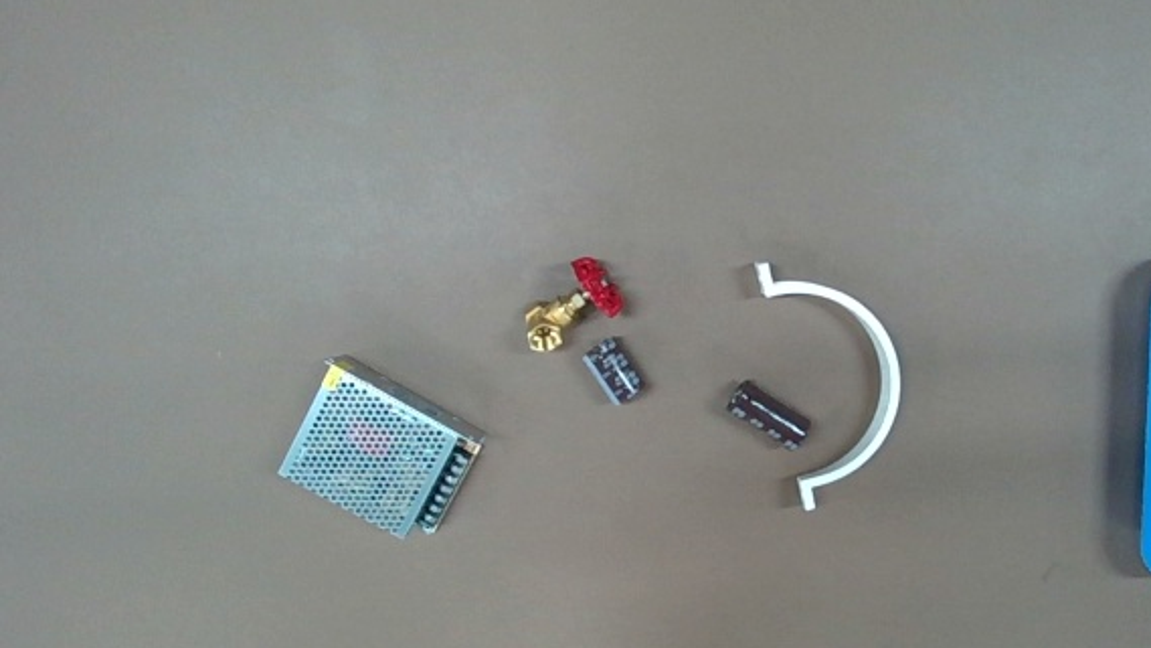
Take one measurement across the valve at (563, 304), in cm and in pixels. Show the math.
True size ≈ 7.2 cm
Edge pixels: (527, 325), (610, 279)
Apparent size = √((610 − 527)² + (325 − 279)²) = 95 px
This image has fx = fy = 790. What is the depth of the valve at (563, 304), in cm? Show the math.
Distance from the camera = focal length × true size ÷ apparent size = 790 × 7.2 ÷ 95 = 59.9 cm
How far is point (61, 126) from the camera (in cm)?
58.7
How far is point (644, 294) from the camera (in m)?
0.615
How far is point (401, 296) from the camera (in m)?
0.614
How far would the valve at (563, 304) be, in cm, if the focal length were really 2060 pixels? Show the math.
Distance from the camera = focal length × true size ÷ apparent size = 2060 × 7.2 ÷ 95 = 156.1 cm
